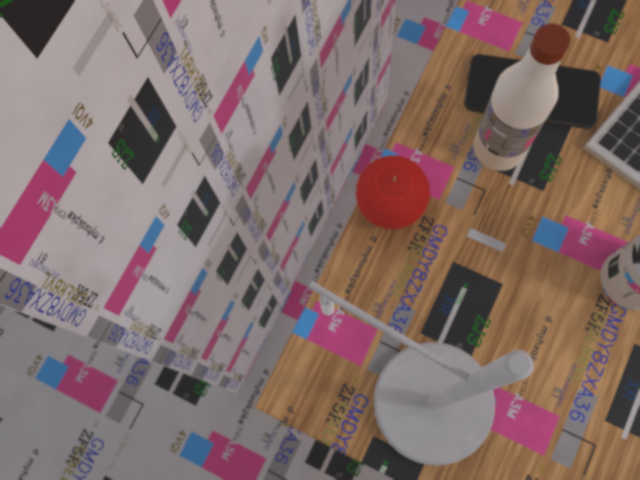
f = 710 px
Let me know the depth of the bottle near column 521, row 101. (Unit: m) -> 0.668
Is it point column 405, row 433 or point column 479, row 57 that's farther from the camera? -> point column 479, row 57
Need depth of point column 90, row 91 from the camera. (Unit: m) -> 0.506
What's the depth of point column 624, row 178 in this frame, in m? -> 0.804
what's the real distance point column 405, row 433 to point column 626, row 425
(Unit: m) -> 0.230
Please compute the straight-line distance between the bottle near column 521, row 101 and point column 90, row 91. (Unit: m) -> 0.390
